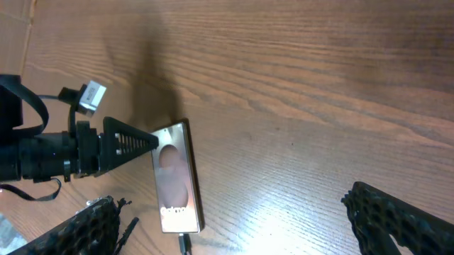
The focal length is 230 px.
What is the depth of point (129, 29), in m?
0.44
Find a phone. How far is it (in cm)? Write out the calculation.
Position in the image: (172, 156)
Edge pixels: (167, 127), (184, 232)
Apparent size = √((184 − 167)² + (232 − 127)²) = 106 px
True size ≈ 16.0 cm
Distance from the camera = focal length × true size / apparent size = 230 × 16.0 / 106 = 34.7 cm
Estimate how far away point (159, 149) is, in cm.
36.9
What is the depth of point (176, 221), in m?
0.34
